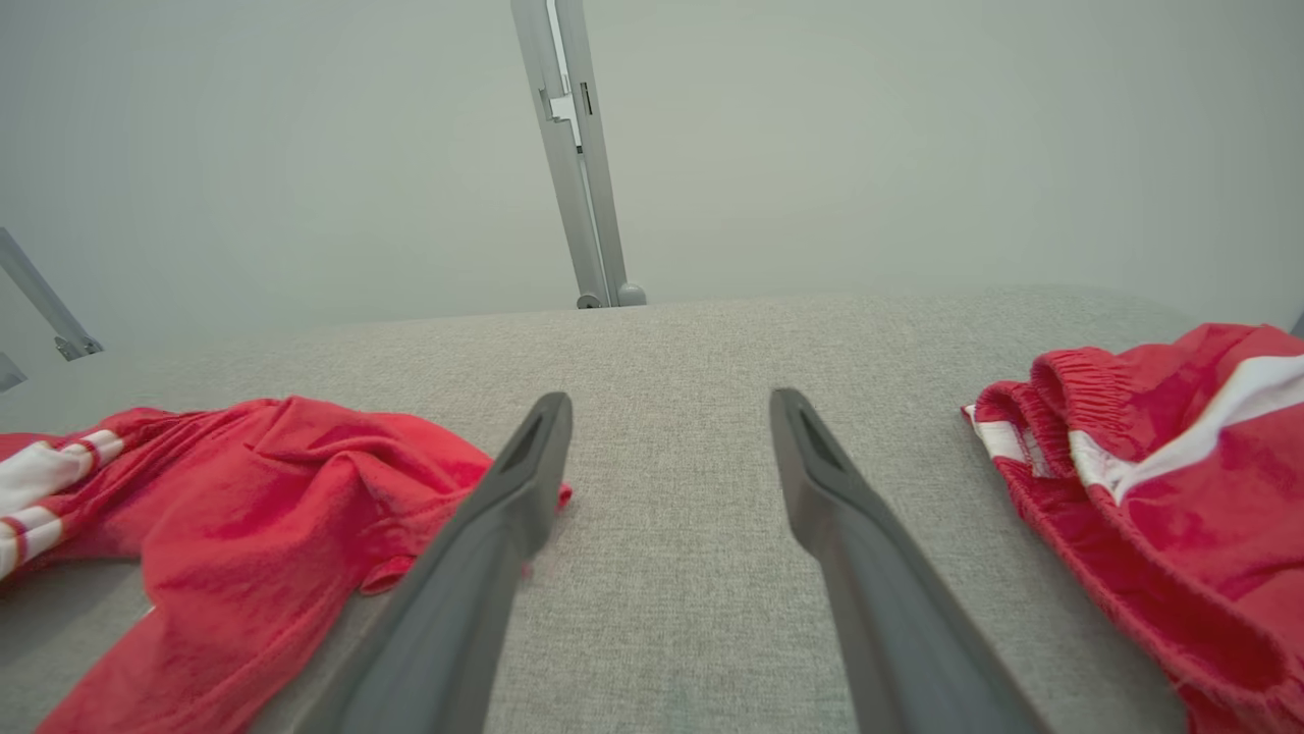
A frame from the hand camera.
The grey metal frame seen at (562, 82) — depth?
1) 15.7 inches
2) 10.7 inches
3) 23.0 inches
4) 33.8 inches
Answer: 3
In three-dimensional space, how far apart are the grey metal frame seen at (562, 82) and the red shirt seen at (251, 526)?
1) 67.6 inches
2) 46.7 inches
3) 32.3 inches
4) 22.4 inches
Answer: 4
